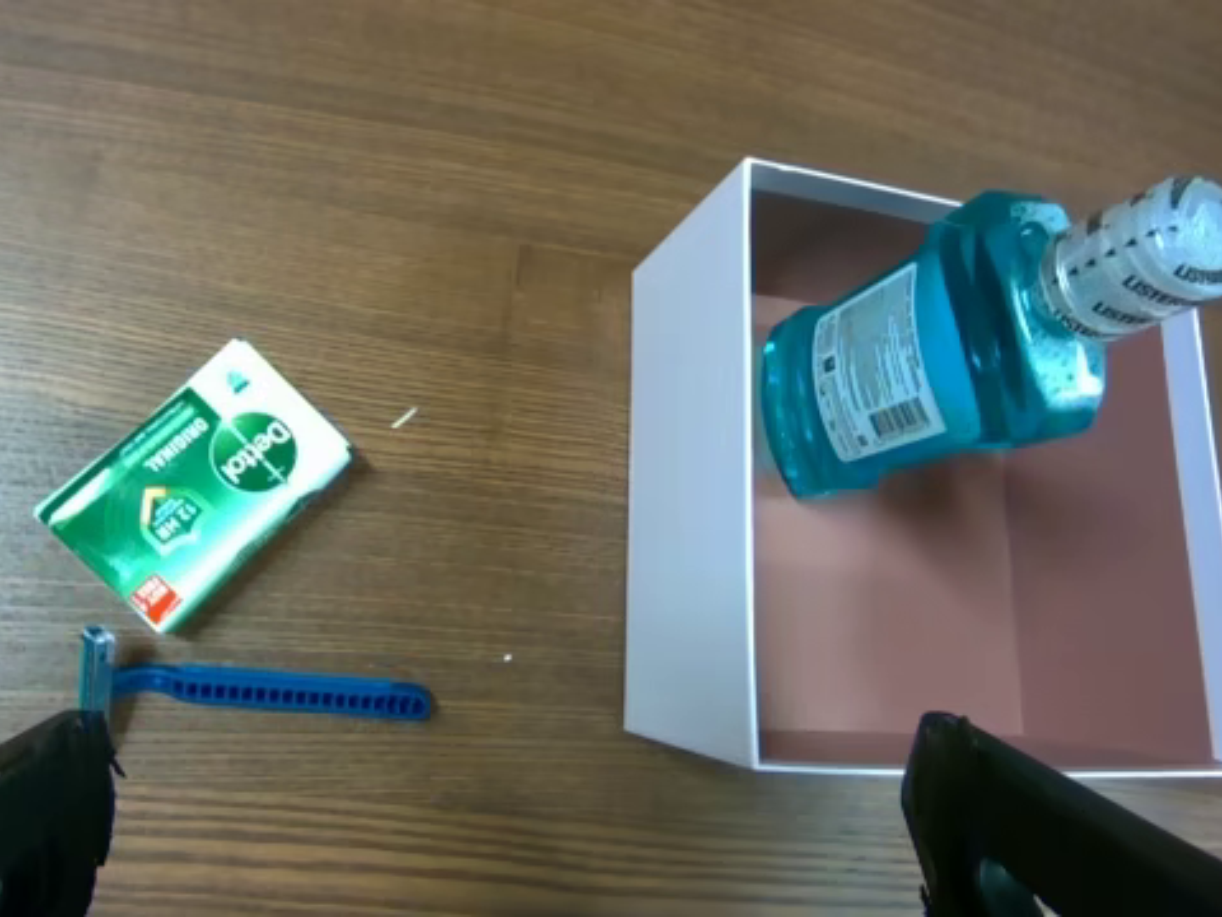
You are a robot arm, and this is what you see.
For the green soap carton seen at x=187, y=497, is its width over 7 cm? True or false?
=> False.
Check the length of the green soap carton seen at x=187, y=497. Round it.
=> 8 cm.
